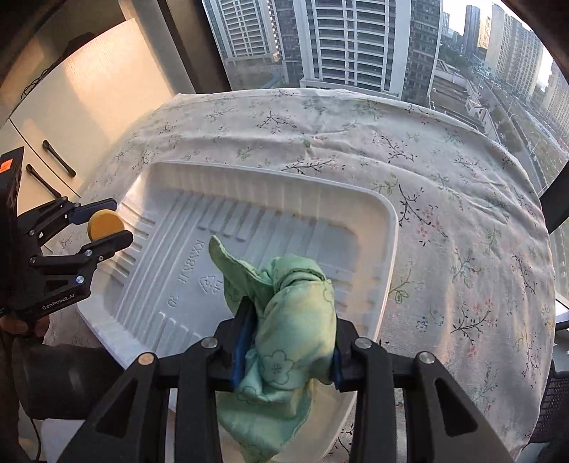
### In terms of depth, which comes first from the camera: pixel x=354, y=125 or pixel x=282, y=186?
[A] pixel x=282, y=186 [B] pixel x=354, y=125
[A] pixel x=282, y=186

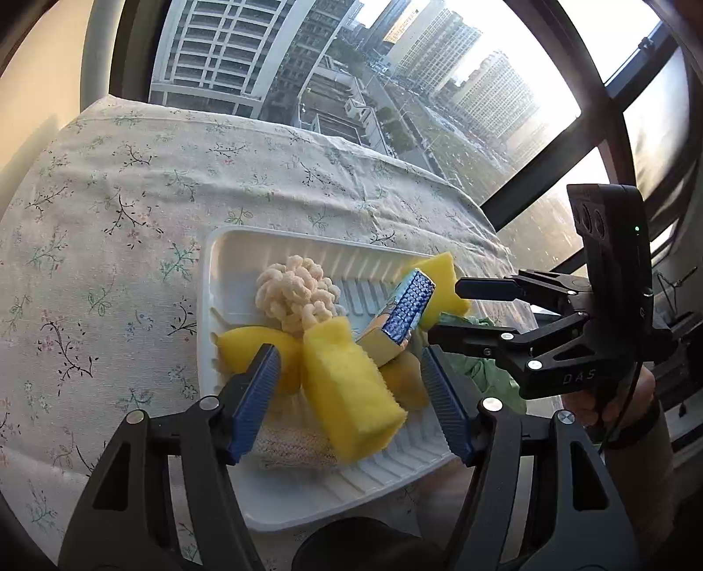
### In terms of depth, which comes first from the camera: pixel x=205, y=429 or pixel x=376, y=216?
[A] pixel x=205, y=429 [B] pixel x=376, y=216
[A] pixel x=205, y=429

